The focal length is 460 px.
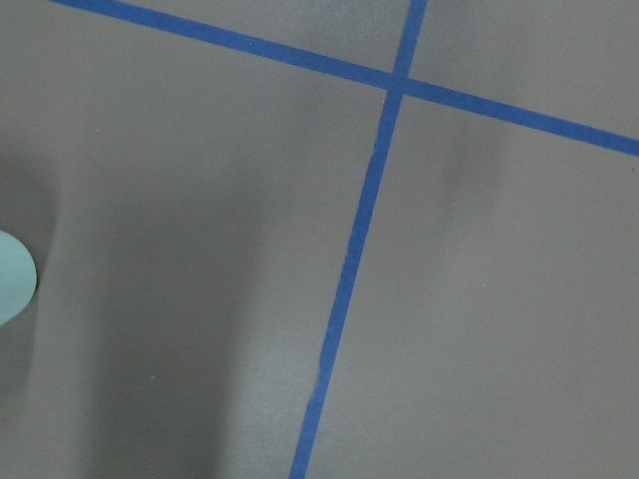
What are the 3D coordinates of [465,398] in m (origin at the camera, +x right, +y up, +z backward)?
(0.095, -0.104, -0.299)

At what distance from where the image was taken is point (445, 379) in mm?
297

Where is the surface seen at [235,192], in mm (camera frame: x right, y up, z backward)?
(-52, 28, -283)

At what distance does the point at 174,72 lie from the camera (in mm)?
276

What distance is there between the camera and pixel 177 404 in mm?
290

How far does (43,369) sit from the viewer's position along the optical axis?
28.5cm

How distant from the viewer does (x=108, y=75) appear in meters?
0.28

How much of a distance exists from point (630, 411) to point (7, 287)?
38.6 cm

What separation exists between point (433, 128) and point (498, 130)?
4.1 cm

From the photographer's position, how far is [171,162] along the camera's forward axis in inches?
11.01

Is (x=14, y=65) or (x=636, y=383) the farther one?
(x=636, y=383)

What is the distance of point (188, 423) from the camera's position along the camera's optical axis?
0.29 metres

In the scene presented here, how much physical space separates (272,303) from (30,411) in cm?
16.5

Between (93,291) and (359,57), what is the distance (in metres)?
0.22

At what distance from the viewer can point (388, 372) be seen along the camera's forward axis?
295 millimetres

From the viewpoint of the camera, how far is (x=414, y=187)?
28.7 cm

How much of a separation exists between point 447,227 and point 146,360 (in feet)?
0.68

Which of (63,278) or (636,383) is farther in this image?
(636,383)

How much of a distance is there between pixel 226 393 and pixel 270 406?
0.095ft

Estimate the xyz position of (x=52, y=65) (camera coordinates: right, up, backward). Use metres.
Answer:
(-0.159, 0.103, -0.273)
